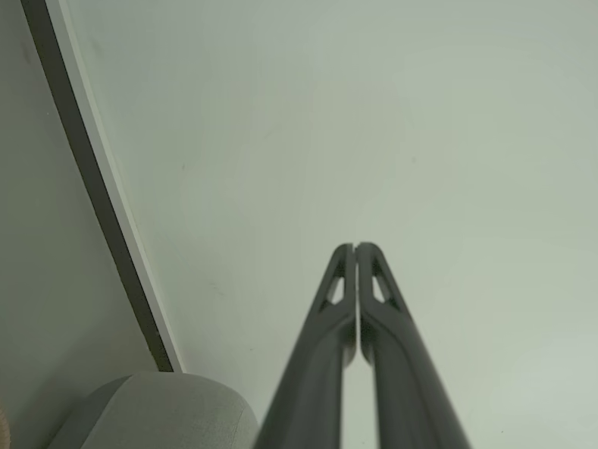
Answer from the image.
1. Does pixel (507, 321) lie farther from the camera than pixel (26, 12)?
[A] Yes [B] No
[A] Yes
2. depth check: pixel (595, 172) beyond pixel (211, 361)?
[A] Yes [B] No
[B] No
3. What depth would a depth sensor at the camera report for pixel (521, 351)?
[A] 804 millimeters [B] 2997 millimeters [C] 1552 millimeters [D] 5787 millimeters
[A] 804 millimeters
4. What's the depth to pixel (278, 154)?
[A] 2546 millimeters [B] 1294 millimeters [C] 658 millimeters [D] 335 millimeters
[C] 658 millimeters
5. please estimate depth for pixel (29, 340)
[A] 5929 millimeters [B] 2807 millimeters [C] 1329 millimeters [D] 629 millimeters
[D] 629 millimeters
